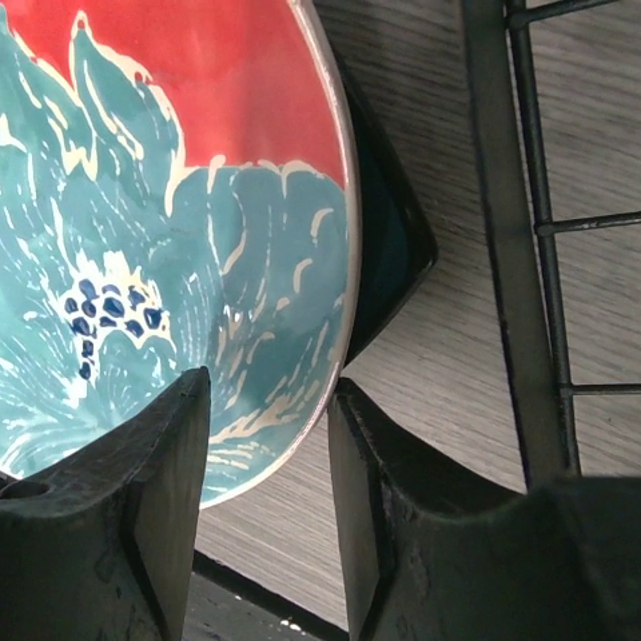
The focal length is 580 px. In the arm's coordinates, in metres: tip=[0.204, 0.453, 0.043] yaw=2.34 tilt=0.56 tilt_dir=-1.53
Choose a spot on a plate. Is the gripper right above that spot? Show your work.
Plate: at (44, 206)
Spot straight below the gripper: (266, 387)
Gap right in the picture ≈ -0.066 m
Gap up in the picture ≈ 0.038 m
Picture right, in the arm's axes = (cos(yaw), sin(yaw)) = (cos(2.34), sin(2.34)) = (-0.696, 0.718)
Picture up, in the arm's axes = (-sin(yaw), cos(yaw)) = (-0.718, -0.696)
Move = gap right · picture right + gap up · picture up = -0.066 · (-0.696, 0.718) + 0.038 · (-0.718, -0.696) = (0.019, -0.074) m
Target = tip + move = (0.204, 0.453) + (0.019, -0.074) = (0.223, 0.379) m
Length of the move = √(0.019² + (-0.074)²) = 0.076 m
Lined up (within 0.02 m)? 0.076 ≥ 0.02, so no
